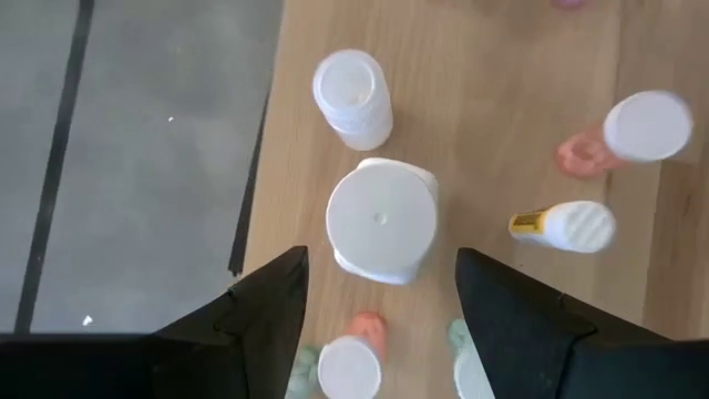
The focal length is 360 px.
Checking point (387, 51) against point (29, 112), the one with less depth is point (387, 51).
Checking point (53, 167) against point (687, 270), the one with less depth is point (687, 270).
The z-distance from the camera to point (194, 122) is 132 centimetres.
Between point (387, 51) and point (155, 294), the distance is 139 centimetres.
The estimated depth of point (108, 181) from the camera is 136 centimetres.
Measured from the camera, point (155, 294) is 130 centimetres away.
